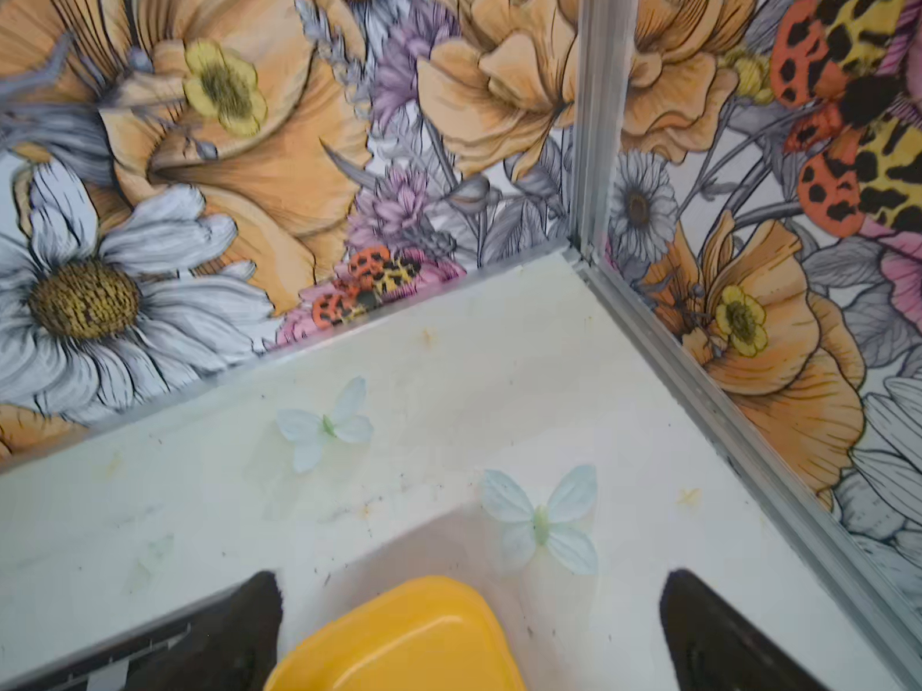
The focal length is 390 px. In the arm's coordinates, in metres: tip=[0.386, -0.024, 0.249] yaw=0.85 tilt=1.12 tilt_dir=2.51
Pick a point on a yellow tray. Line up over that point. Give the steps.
Yellow tray: pixel (421, 643)
Going straight down, the gripper lands at: (527, 653)
Error right in the image ≈ -0.078 m
Error up in the image ≈ 0.007 m
Image right, in the arm's axes = (cos(yaw), sin(yaw)) = (cos(0.85), sin(0.85)) = (0.660, 0.751)
Image up, in the arm's axes = (-sin(yaw), cos(yaw)) = (-0.751, 0.660)
Move = error right × image right + error up × image up = -0.078 × (0.660, 0.751) + 0.007 × (-0.751, 0.660) = (-0.057, -0.054) m
New position = tip + move = (0.386, -0.024) + (-0.057, -0.054) = (0.329, -0.078) m
Distance to move = √((-0.057)² + (-0.054)²) = 0.079 m
Already lined up (within 0.02 m)? 0.079 ≥ 0.02, so no
